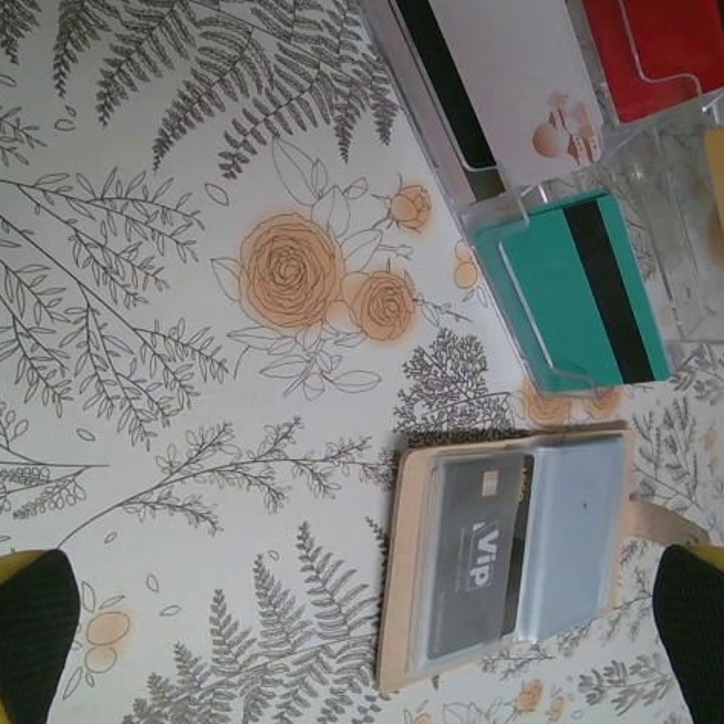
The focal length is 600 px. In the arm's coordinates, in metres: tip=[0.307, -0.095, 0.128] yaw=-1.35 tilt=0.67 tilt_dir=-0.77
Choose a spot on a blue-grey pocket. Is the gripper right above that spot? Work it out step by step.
Blue-grey pocket: pixel (573, 528)
Spot straight below the gripper: (163, 438)
Error right in the picture ≈ 0.191 m
Error up in the picture ≈ -0.072 m
Picture right, in the arm's axes = (cos(yaw), sin(yaw)) = (cos(-1.35), sin(-1.35)) = (0.219, -0.976)
Picture up, in the arm's axes = (-sin(yaw), cos(yaw)) = (0.976, 0.219)
Move = error right × picture right + error up × picture up = 0.191 × (0.219, -0.976) + (-0.072) × (0.976, 0.219) = (-0.028, -0.202) m
Target = tip + move = (0.307, -0.095) + (-0.028, -0.202) = (0.279, -0.297) m
Distance to move = √((-0.028)² + (-0.202)²) = 0.204 m
Lined up (within 0.02 m)? 0.204 ≥ 0.02, so no
